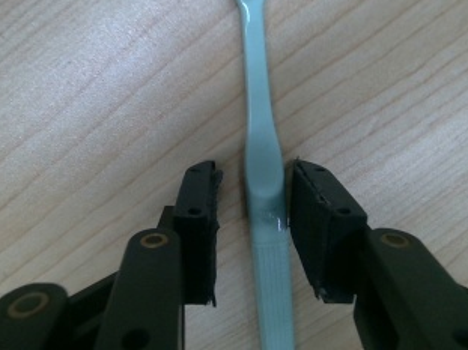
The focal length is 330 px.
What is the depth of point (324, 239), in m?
0.072
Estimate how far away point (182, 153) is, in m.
0.105
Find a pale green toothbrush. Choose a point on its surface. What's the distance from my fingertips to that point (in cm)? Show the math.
Where the fingertips would meet: at (249, 175), depth ≈ 11.2 cm
Pale green toothbrush: at (261, 170), depth ≈ 10.0 cm
Ahead = object depth - fingertip depth = 10.0 - 11.2 = -1.2 cm
Right of the fingertips ≈ 0.3 cm
Down from the fingertips ≈ -0.2 cm
Distance = √(ahead² + right² + down²) = √((-1.2)² + 0.3² + (-0.2)²) = 1.3 cm
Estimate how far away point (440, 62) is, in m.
0.098
